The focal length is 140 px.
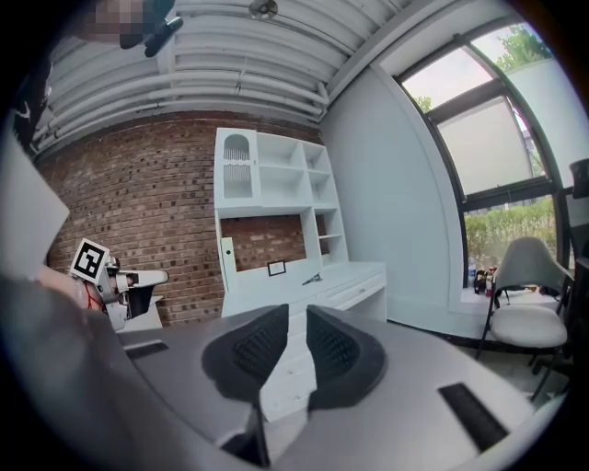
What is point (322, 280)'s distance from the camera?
0.795 metres

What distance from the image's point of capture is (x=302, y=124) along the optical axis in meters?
1.619

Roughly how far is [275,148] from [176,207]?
1014 millimetres

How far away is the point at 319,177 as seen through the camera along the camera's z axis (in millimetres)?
1283

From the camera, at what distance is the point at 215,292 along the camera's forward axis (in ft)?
3.187

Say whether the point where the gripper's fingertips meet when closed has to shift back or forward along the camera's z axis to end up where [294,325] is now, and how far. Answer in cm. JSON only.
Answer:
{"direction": "forward", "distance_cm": 43.7}

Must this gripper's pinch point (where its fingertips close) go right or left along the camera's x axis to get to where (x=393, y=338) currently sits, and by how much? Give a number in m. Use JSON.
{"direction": "right", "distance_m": 0.053}

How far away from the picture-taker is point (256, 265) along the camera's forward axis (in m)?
1.147

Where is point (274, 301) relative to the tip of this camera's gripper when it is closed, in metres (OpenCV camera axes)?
(-0.092, 0.232, 0.459)

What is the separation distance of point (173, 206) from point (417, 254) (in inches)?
79.03

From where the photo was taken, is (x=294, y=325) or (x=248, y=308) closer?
(x=248, y=308)

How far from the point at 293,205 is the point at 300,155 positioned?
20.36 inches

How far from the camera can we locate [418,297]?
0.880m

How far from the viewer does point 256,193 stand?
2.907 ft

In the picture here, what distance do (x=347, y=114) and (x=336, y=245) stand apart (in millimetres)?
1551

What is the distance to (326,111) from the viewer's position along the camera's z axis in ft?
4.692

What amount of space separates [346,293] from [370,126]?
1.543m

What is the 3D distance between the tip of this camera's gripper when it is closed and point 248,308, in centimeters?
49.9

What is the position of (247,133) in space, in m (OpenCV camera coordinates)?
(-0.393, -0.799, 0.902)

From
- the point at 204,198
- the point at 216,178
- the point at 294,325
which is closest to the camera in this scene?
the point at 294,325

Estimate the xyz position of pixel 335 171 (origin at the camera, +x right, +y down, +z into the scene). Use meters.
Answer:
(0.476, -0.807, 1.607)

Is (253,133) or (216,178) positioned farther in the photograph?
(253,133)

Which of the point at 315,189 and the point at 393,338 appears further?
the point at 315,189

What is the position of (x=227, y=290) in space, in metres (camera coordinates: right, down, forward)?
(-0.414, 0.324, 0.742)

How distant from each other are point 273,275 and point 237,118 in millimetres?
1733

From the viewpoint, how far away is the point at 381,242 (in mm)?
1189

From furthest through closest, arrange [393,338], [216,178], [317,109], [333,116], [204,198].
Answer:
[333,116]
[317,109]
[204,198]
[216,178]
[393,338]
